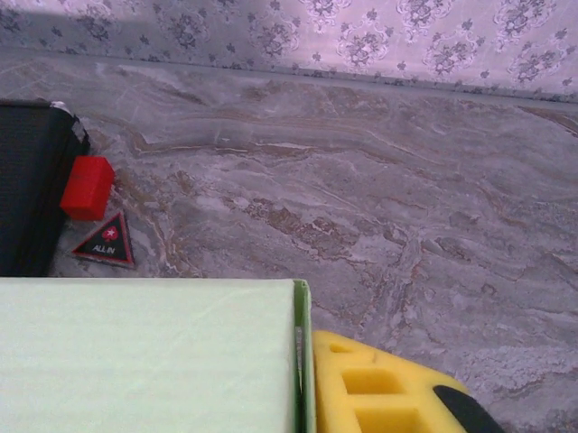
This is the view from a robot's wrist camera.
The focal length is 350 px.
> Taking depth into account, what's the distance between the spot at pixel (98, 146) and the spot at pixel (512, 56)?
[a] 14 centimeters
[b] 104 centimeters
[c] 27 centimeters
[d] 53 centimeters
d
> Tell me the distance from the viewpoint to the spot at pixel (441, 276).
[a] 35 centimeters
[b] 18 centimeters
a
> Tell me: the spot at pixel (98, 146) or the spot at pixel (45, 121), which is nearer the camera?
[a] the spot at pixel (98, 146)
[b] the spot at pixel (45, 121)
b
> In this picture, how far from the camera is the spot at pixel (53, 93)?
[a] 9 centimeters
[b] 44 centimeters
[c] 20 centimeters
b
> How far does the camera sit from the spot at pixel (364, 278)?
[a] 19 centimeters
[b] 121 centimeters
[c] 35 centimeters
[d] 65 centimeters
c
> So how far away from us is the spot at pixel (512, 56) in this picture?
[a] 276 centimeters
[b] 83 centimeters
[c] 151 centimeters
[d] 45 centimeters
d
> Guess how far the spot at pixel (247, 116) is from the lens.
[a] 63 centimeters
[b] 44 centimeters
b
